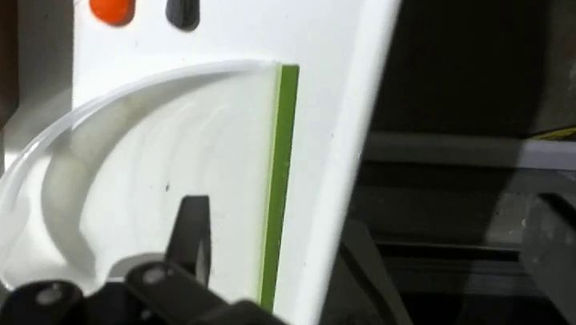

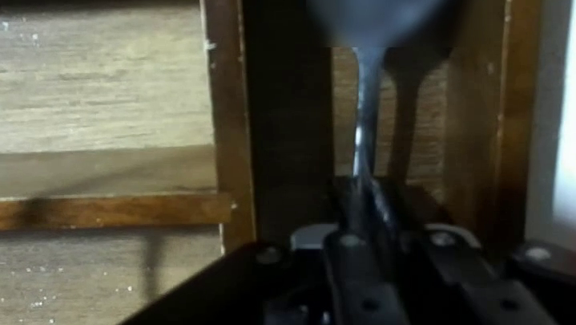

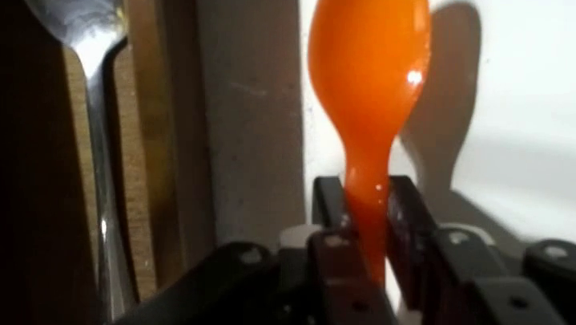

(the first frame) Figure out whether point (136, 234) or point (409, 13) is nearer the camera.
point (136, 234)
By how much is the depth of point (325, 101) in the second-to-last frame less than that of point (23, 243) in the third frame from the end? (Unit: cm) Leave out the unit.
21.4
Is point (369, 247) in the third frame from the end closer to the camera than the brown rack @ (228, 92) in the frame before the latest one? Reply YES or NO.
NO
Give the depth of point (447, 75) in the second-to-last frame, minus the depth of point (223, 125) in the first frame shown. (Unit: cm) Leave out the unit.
-20.1
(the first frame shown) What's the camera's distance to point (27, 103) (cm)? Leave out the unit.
36.3
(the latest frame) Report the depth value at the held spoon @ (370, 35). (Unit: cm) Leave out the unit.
15.0
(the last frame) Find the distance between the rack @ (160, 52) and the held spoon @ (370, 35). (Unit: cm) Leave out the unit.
5.3
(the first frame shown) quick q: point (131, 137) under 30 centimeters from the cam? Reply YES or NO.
NO
